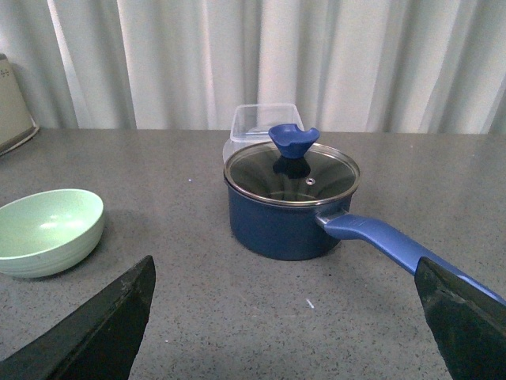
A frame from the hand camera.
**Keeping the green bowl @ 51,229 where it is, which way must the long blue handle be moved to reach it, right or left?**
left

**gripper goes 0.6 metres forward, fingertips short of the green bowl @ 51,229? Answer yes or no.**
no

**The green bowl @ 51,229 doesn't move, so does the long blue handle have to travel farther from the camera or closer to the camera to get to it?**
farther

